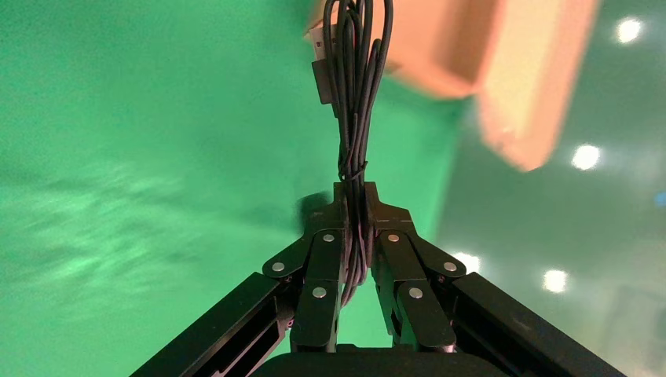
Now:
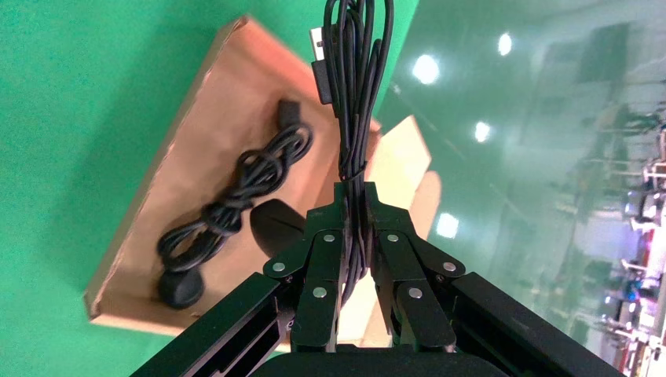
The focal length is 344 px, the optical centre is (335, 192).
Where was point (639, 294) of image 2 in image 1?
out of view
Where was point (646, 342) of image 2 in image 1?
out of view
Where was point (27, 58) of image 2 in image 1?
out of view
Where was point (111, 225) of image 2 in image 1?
out of view
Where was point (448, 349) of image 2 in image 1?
on the gripper
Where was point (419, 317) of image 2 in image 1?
on the gripper
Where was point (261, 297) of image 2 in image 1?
on the gripper
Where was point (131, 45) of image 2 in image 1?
out of view
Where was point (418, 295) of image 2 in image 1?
on the gripper
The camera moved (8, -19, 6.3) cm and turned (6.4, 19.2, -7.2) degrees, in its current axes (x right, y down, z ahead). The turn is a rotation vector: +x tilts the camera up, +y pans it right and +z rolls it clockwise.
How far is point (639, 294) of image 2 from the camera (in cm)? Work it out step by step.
Match in image 1: out of view, so can't triangulate
Estimated depth: about 328.4 cm
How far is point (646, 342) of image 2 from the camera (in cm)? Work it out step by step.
Match in image 1: out of view, so can't triangulate
Estimated depth: about 312.9 cm
